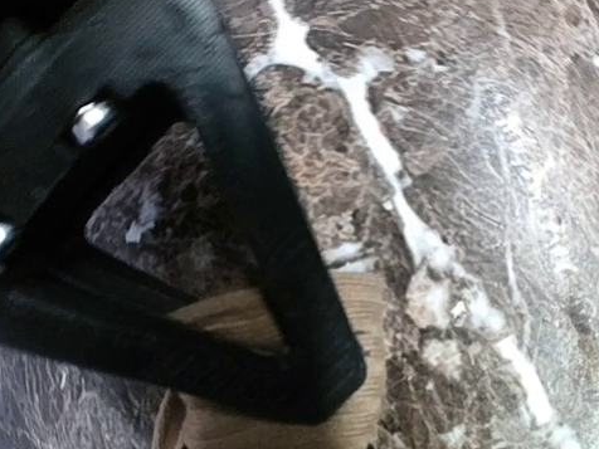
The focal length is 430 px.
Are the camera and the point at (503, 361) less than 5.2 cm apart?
No.
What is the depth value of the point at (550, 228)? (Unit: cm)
~9 cm.
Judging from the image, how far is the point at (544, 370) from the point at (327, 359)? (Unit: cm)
~6 cm.
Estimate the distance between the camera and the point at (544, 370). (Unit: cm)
~9 cm.
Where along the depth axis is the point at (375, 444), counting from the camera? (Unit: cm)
~9 cm.
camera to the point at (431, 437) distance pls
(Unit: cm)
~9 cm.
